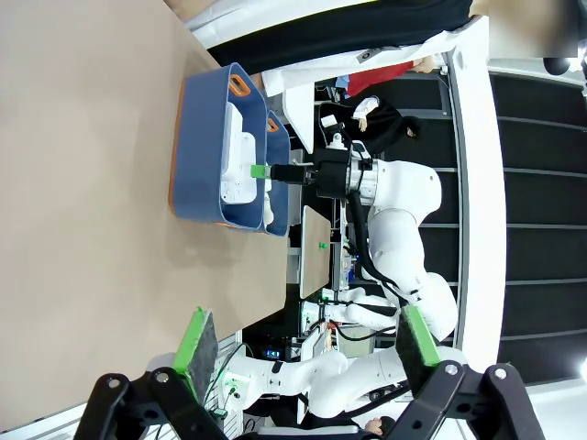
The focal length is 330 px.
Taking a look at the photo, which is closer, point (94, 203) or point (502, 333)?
point (94, 203)

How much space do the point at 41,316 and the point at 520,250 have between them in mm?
4429

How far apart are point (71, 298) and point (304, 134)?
1.387 meters

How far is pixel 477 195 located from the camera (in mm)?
3580

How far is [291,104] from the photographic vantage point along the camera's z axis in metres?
1.316

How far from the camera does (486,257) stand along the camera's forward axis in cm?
352.6

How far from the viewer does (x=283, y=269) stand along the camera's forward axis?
1170 mm

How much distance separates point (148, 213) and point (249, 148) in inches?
9.81

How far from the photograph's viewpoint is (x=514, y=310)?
3.437 m

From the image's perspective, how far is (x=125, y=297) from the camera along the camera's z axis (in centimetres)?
39.4

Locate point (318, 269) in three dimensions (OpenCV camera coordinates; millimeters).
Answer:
(186, 327, 2406)

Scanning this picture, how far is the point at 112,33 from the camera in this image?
0.341 m

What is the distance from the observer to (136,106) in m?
0.413

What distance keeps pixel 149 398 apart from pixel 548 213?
15.211ft

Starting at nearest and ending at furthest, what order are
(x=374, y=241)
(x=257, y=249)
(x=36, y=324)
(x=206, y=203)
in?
(x=36, y=324)
(x=206, y=203)
(x=374, y=241)
(x=257, y=249)

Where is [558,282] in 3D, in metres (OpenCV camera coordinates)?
(3.412, 0.744, 3.271)

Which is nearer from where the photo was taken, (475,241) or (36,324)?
(36,324)

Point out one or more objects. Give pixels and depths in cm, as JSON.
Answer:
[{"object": "basket", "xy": [197, 146], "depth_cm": 49.5}]
